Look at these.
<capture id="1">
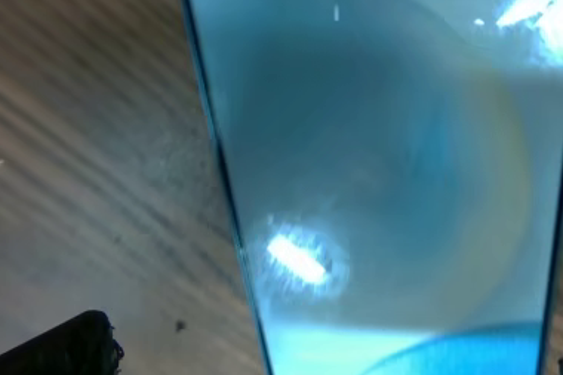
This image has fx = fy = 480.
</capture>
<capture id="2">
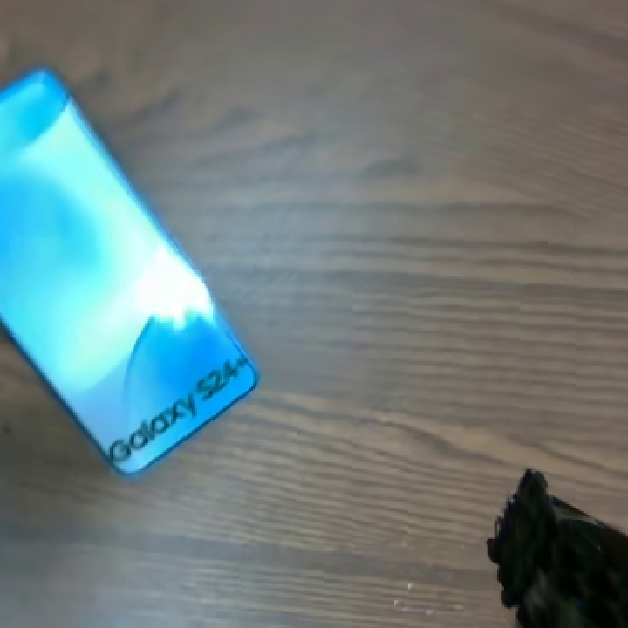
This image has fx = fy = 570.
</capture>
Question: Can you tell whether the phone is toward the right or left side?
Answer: left

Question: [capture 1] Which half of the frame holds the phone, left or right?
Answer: right

